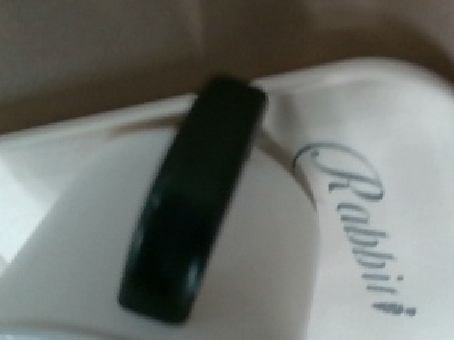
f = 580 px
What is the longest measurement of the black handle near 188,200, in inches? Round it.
Around 2 inches long.
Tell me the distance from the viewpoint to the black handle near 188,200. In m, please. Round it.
Roughly 0.11 metres.
